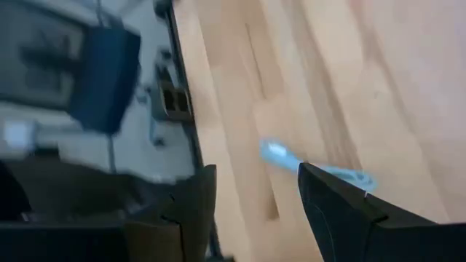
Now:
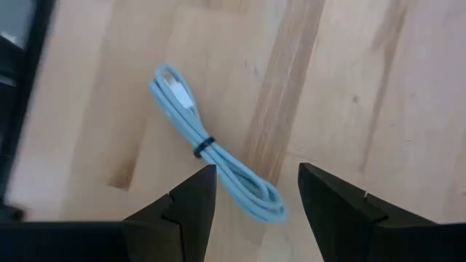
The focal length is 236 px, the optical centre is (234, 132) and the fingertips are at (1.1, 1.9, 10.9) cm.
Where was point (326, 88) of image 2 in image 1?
[354, 97]
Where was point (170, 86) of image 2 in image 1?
[269, 148]
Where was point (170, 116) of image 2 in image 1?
[278, 163]
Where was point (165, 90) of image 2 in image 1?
[269, 151]
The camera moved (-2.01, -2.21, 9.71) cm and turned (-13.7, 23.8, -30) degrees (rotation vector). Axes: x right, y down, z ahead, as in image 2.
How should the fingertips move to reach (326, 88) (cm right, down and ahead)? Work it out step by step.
In image 1: (354, 97)
Lens distortion: small
With the camera's turn undone = (354, 97) rotated by (13.7, -23.8, 30) degrees = (268, 83)
Disparity in x = 268 - 326 = -58 px
Pixels from centre = 268 - 234 = 34 px
Depth = (focal length * move right - pixels from centre * move ahead) / disparity = (236 * (-2.01) - 34 * 9.71) / (-58) = (-474.36 - 330.14) / (-58) = -804.5 / (-58) = 13.9 cm
Right of the camera = (x - centre x) * depth / focal length = (326 - 234) * 13.9 / 236 = 5.4 cm
Down from the camera = (y - centre y) * depth / focal length = (88 - 132) * 13.9 / 236 = -2.6 cm
From the fingertips = (right, down, depth) - fingertips = (5.4, -2.6, 13.9) - (1.1, 1.9, 10.9) = (4.3, -4.5, 3.0) cm
If I closed now, would that point be between the fingertips? no
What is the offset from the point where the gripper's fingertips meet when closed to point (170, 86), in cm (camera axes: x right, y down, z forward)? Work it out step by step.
In image 1: (269, 148)
Lens distortion: small
With the camera's turn undone = (269, 148) rotated by (13.7, -23.8, 30) degrees = (175, 82)
Disparity in x = 175 - 170 = 5 px, too small to triangulate
Estimated depth ≈ 13.4 cm
Right of the camera = (x - centre x) * depth / focal length = (170 - 234) * 13.4 / 236 = -3.6 cm
Down from the camera = (y - centre y) * depth / focal length = (86 - 132) * 13.4 / 236 = -2.6 cm
From the fingertips = (right, down, depth) - fingertips = (-3.6, -2.6, 13.4) - (1.1, 1.9, 10.9) = (-4.7, -4.5, 2.5) cm
If I closed now, would that point be between the fingertips? no
